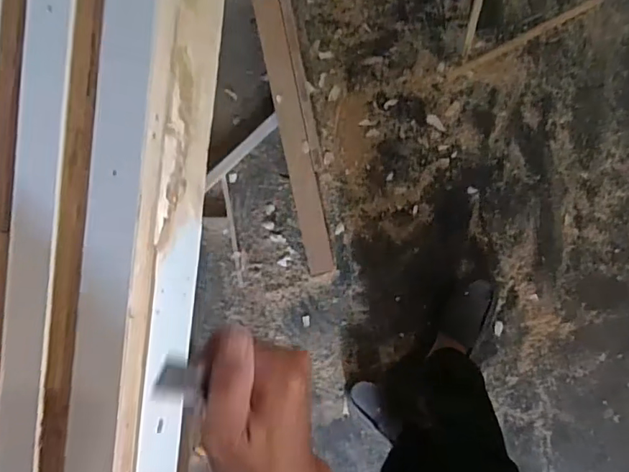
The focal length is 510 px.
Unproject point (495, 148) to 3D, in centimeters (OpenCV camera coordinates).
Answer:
(36.9, -17.8, 98.9)

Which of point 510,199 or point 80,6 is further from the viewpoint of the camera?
point 510,199

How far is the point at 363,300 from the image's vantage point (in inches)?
42.45

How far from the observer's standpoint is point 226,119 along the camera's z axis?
1.062 m

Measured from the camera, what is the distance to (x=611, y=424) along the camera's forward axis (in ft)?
3.329

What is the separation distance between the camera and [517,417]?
40.93 inches

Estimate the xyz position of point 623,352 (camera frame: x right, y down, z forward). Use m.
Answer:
(0.654, 0.246, 1.007)

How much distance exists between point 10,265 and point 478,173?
92.1 centimetres

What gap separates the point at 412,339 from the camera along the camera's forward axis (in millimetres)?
1054

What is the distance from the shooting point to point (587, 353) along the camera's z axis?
101.2 cm

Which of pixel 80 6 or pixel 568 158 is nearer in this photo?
pixel 80 6

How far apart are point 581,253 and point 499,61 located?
42.7 cm

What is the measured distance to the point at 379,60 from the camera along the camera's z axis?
1008 millimetres

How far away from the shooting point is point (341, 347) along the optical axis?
107.9cm

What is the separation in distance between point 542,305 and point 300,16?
76.8 centimetres

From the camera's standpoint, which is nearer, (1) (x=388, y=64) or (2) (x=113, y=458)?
(2) (x=113, y=458)

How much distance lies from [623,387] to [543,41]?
743 mm

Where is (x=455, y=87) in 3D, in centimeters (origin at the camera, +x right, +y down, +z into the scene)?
(28.6, -30.0, 99.0)

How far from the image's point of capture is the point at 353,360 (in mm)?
1076

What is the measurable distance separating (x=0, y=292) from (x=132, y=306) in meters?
0.052

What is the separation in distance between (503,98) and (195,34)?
0.875 meters
